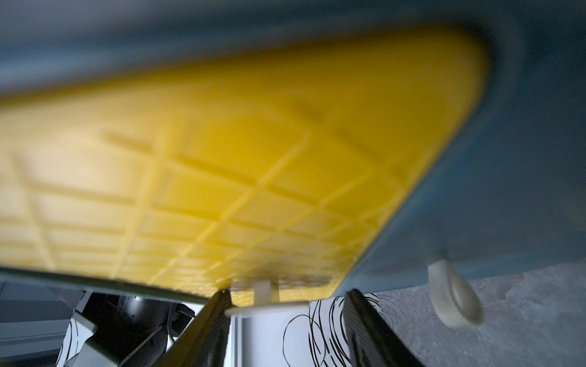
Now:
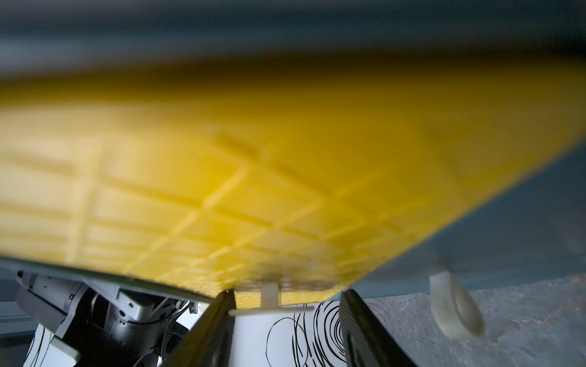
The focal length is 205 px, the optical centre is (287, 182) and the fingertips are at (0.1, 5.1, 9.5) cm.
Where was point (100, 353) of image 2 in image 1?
[112, 330]
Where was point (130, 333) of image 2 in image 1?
[142, 306]
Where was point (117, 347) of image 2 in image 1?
[129, 321]
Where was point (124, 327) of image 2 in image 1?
[137, 301]
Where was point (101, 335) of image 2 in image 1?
[114, 310]
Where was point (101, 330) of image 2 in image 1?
[114, 307]
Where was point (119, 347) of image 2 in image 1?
[131, 322]
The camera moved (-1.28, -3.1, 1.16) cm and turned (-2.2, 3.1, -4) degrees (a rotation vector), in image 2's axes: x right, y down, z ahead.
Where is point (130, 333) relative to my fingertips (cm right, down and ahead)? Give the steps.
Same point in image 1: (142, 306)
Lens distortion: small
Without the rotation = (142, 306) rotated by (2.2, -3.1, 4) degrees = (120, 289)
Parallax in y = 289 − 333 = -44 px
Pixels from centre = 289 − 182 = 107 px
Depth = (focal length × move down − pixels from centre × move ahead) ÷ parallax = (205 × (-3.1) − 107 × 1.16) ÷ (-44) = (-635.5 − 124.12) ÷ (-44) = -759.62 ÷ (-44) = 17.3 cm
Right of the camera ≈ -13.3 cm
Down from the camera ≈ 11.9 cm
Offset = (right, down, depth) − fingertips = (-13.3, 11.9, 17.3) − (0.1, 5.1, 9.5) = (-13.4, 6.8, 7.8) cm
Would closing now pinch that exact spot? no
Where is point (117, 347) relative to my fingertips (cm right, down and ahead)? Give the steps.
Same point in image 1: (129, 321)
Lens distortion: small
Without the rotation = (129, 321) rotated by (2.2, -3.1, 4) degrees = (105, 304)
Parallax in y = 304 − 347 = -43 px
Pixels from centre = 304 − 182 = 122 px
Depth = (focal length × move down − pixels from centre × move ahead) ÷ parallax = (205 × (-3.1) − 122 × 1.16) ÷ (-43) = (-635.5 − 141.52) ÷ (-43) = -777.02 ÷ (-43) = 18.1 cm
Right of the camera ≈ -15.0 cm
Down from the camera ≈ 13.6 cm
Offset = (right, down, depth) − fingertips = (-15.0, 13.6, 18.1) − (0.1, 5.1, 9.5) = (-15.1, 8.5, 8.6) cm
Would closing now pinch that exact spot? no
